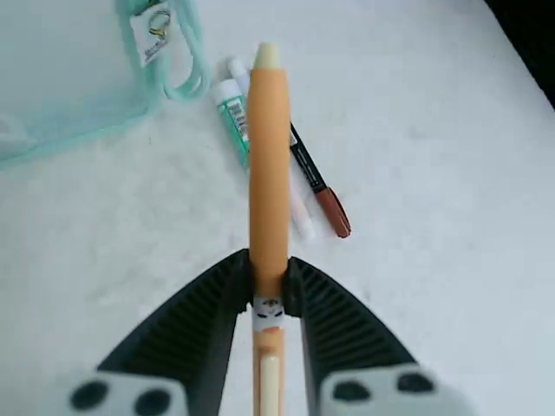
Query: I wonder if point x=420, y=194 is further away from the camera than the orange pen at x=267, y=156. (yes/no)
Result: Yes.
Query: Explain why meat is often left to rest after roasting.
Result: Resting lets the juices settle back through the meat, so fewer run out when it is cut.
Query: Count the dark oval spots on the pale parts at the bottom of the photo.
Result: There are four dark oval spots.
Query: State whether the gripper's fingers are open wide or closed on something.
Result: The gripper's fingers are closed on something.
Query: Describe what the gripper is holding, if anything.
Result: The gripper is holding an orange pen-like object with a cream-coloured tip.
